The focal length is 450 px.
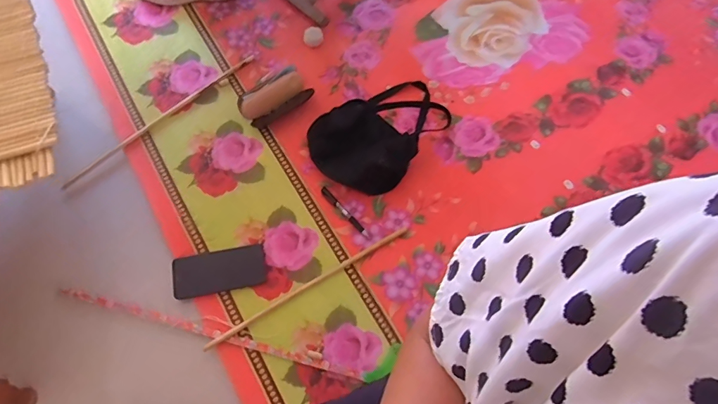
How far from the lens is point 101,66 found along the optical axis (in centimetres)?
103.2

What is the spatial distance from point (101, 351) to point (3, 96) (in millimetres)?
512

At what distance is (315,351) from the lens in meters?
0.789

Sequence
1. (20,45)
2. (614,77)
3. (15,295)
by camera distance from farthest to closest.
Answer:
(614,77), (15,295), (20,45)

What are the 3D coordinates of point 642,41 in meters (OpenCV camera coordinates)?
(0.722, -0.408, 1.135)

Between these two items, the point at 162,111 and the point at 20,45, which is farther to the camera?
the point at 162,111

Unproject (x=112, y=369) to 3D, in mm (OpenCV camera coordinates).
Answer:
(-493, 335, 893)

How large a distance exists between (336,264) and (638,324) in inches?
27.75

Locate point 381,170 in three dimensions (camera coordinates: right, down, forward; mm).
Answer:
(45, -64, 913)

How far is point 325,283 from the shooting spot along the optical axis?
0.850 meters

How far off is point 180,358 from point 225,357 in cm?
23.1

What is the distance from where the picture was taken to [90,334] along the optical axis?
34.94 inches

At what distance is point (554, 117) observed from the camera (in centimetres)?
102.4

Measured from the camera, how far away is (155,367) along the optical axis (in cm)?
93.0

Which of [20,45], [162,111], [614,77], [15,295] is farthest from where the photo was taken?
[614,77]

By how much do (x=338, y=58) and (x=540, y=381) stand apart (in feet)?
3.176

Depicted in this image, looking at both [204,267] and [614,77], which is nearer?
[204,267]

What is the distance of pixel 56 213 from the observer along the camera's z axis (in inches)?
34.79

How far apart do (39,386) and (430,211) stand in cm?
80.9

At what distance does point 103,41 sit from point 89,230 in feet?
1.553

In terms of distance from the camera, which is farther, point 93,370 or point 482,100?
point 482,100

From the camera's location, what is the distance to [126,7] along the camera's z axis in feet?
3.592

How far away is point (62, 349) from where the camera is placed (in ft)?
2.804
